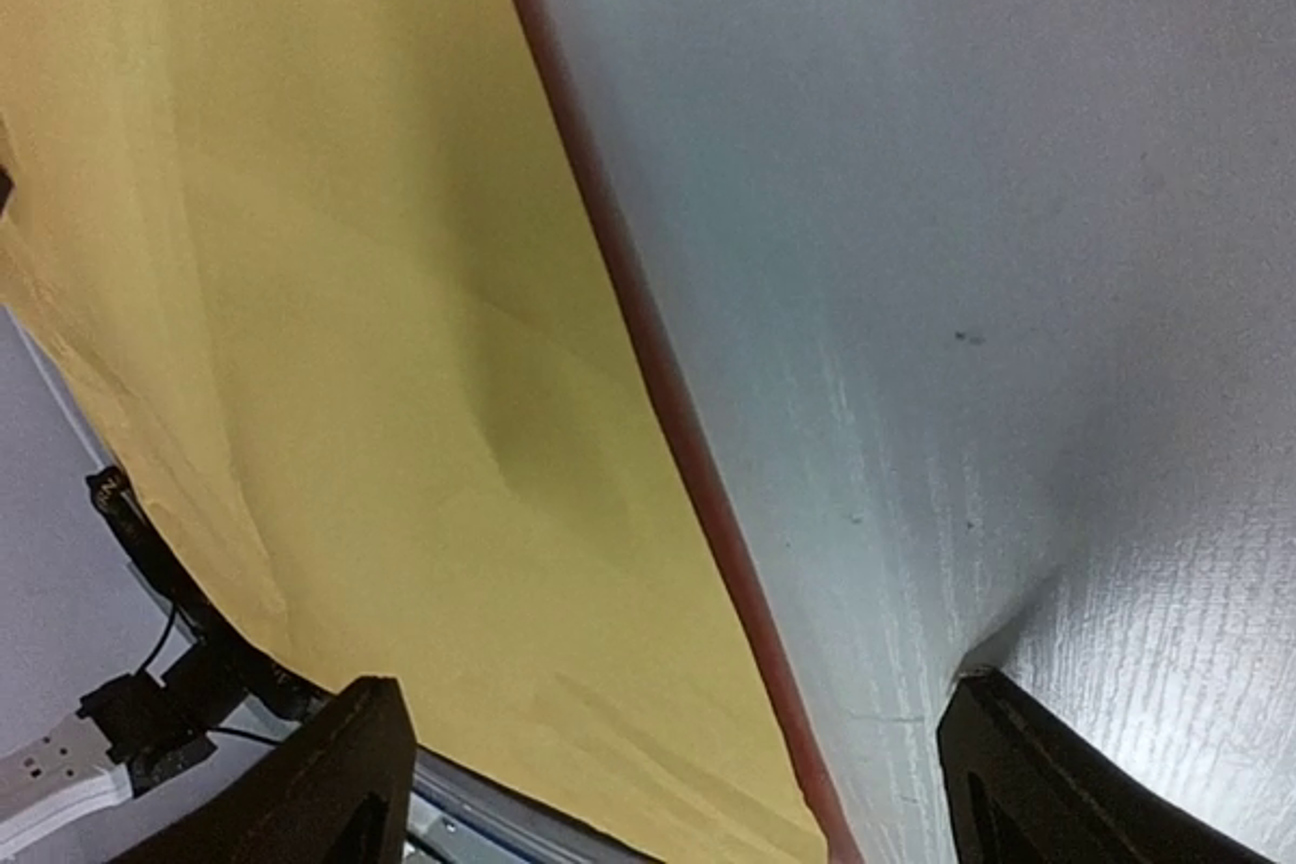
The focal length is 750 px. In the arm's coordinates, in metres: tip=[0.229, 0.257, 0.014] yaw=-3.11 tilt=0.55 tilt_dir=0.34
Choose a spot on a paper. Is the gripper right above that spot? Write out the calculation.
Paper: at (299, 258)
Going straight down, the gripper lands at: (760, 611)
Gap right in the image ~ -0.091 m
Gap up in the image ~ 0.040 m
Image right, in the arm's axes = (cos(yaw), sin(yaw)) = (cos(-3.11), sin(-3.11)) = (-1.000, -0.032)
Image up, in the arm's axes = (-sin(yaw), cos(yaw)) = (0.032, -1.000)
Move = gap right * image right + gap up * image up = -0.091 * (-1.000, -0.032) + 0.040 * (0.032, -1.000) = (0.092, -0.037) m
Goal = tip + move = (0.229, 0.257) + (0.092, -0.037) = (0.321, 0.220) m
Length of the move = sqrt(0.092**2 + (-0.037)**2) = 0.099 m
Lined up (within 0.02 m)? 0.099 >= 0.02, so no
